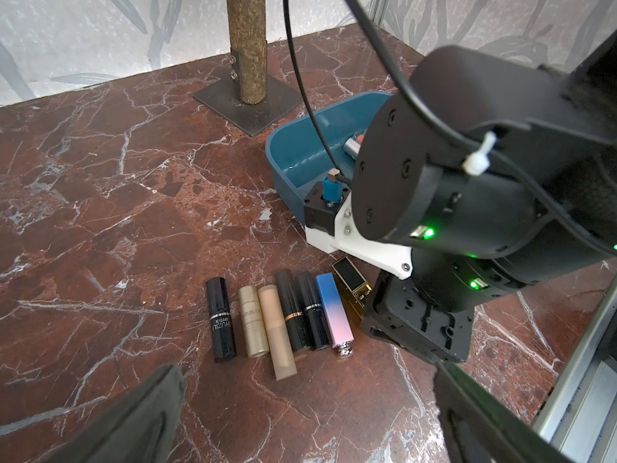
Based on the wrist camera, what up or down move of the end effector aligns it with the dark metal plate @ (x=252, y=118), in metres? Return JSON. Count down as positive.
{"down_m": -0.047}
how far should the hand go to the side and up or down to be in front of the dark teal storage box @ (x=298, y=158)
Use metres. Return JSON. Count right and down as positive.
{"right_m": -0.011, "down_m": -0.001}
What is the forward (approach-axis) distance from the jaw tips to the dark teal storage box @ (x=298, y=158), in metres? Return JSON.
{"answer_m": 0.330}
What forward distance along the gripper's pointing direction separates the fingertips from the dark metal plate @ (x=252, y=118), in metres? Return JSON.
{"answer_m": 0.406}
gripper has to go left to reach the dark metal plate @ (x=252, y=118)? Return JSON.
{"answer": true}
